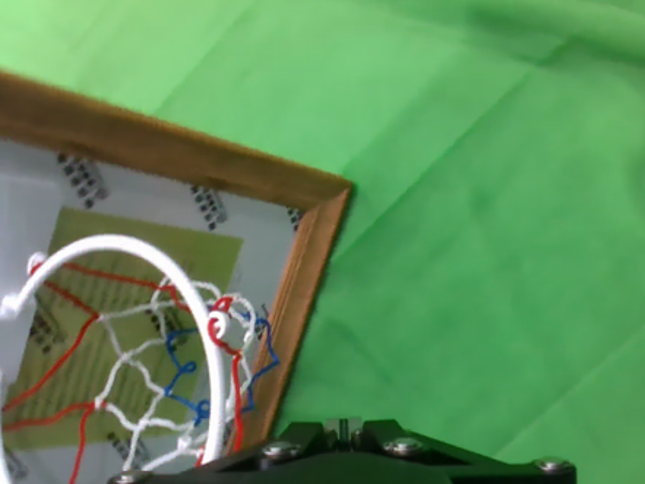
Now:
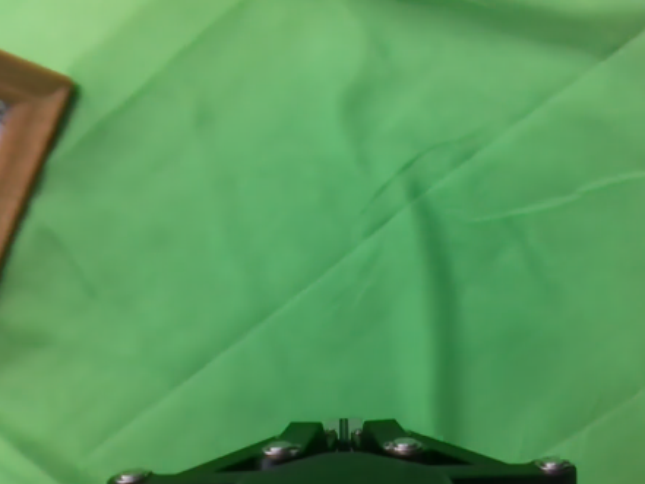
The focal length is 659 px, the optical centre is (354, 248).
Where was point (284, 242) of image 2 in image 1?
[578, 315]
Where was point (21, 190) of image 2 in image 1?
[312, 289]
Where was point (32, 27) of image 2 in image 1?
[304, 134]
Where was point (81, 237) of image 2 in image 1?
[369, 327]
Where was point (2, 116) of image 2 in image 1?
[296, 223]
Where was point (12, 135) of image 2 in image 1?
[304, 239]
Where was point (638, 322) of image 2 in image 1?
out of view
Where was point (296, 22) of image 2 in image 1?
[571, 103]
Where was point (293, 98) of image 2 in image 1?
[575, 176]
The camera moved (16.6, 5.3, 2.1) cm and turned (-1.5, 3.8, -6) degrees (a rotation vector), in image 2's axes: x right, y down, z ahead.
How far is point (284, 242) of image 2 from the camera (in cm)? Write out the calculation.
Match in image 1: (578, 315)
Lens distortion: small
With the camera's turn undone = (578, 315) rotated by (1.5, -3.8, 6) degrees = (523, 317)
Disparity in x = 523 − 284 = 239 px
Pixels from centre = 523 − 354 = 169 px
Depth = (focal length × move right − pixels from centre × move ahead) / disparity = (659 × 16.6 − 169 × 2.1) / 239 = (10939.4 − 354.9) / 239 = 10584.5 / 239 = 44.3 cm
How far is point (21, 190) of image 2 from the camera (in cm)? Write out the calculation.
Match in image 1: (312, 289)
Lens distortion: small
With the camera's turn undone = (312, 289) rotated by (1.5, -3.8, 6) degrees = (265, 265)
Disparity in x = 265 − 21 = 244 px
Pixels from centre = 265 − 354 = -89 px
Depth = (focal length × move right − pixels from centre × move ahead) / disparity = (659 × 16.6 − (-89) × 2.1) / 244 = (10939.4 − (-186.9)) / 244 = 11126.3 / 244 = 45.6 cm
